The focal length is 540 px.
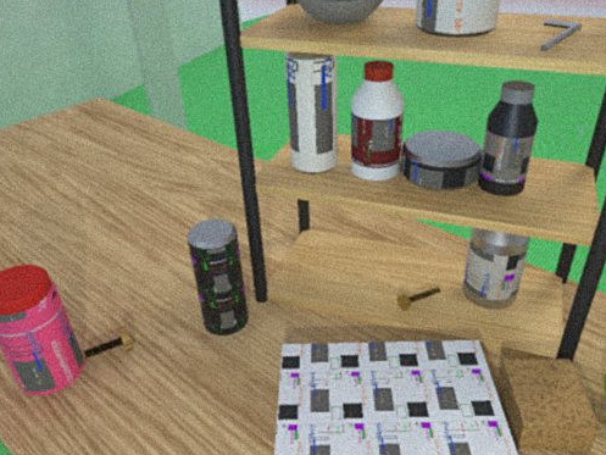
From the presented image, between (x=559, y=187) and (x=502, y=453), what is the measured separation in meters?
0.27

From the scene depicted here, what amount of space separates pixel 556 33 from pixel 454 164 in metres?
0.15

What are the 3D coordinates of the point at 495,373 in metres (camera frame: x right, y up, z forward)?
(0.205, -0.156, 0.567)

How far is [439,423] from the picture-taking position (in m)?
0.49

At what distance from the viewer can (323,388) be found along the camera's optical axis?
52.6cm

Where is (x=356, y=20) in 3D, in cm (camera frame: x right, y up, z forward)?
(5.3, 20.3, 52.1)

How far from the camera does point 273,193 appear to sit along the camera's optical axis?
58.6 centimetres

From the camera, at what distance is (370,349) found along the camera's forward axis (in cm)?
56.5

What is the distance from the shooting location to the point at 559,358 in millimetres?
559

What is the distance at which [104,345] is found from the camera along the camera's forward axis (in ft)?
1.98

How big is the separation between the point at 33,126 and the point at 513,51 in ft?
3.54

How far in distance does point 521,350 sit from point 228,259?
0.33 metres

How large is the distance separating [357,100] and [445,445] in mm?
338

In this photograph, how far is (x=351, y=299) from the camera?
66.0cm

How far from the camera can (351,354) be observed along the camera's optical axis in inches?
22.08

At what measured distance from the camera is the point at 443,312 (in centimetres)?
63.3

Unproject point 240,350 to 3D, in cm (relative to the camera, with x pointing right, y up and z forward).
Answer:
(-7.0, -13.9, 61.2)

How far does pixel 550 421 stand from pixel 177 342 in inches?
15.72
